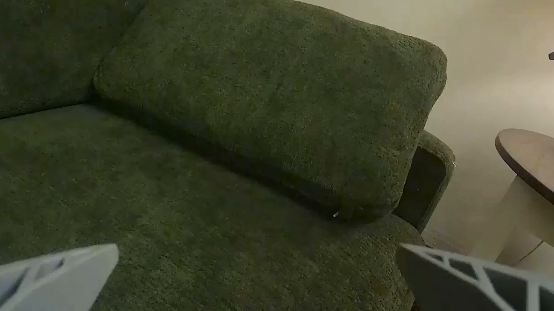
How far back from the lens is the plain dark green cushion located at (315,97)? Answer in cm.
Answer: Around 56.0 centimeters.
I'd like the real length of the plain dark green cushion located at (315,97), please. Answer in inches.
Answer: Around 18.2 inches.
